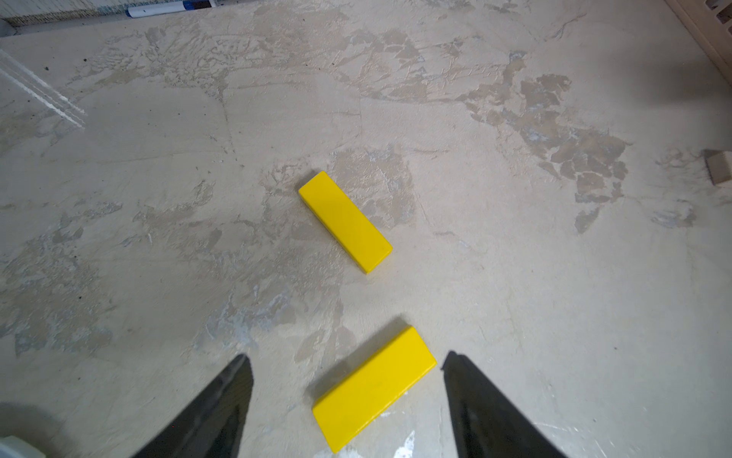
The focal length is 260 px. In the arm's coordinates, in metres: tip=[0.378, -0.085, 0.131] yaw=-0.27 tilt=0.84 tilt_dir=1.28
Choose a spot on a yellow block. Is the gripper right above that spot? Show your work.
Yellow block: pixel (374, 385)
Spot straight below the gripper: (353, 347)
Gap right in the image ≈ 0.015 m
Gap up in the image ≈ -0.023 m
Image right, in the arm's axes = (cos(yaw), sin(yaw)) = (cos(-0.27), sin(-0.27)) = (0.964, -0.267)
Image up, in the arm's axes = (-sin(yaw), cos(yaw)) = (0.267, 0.964)
Move = gap right · image right + gap up · image up = 0.015 · (0.964, -0.267) + (-0.023) · (0.267, 0.964) = (0.008, -0.026) m
New position = tip + move = (0.378, -0.085) + (0.008, -0.026) = (0.386, -0.111) m
Distance to move = √(0.008² + (-0.026)²) = 0.027 m
Lined up (within 0.02 m)? 0.027 ≥ 0.02, so no
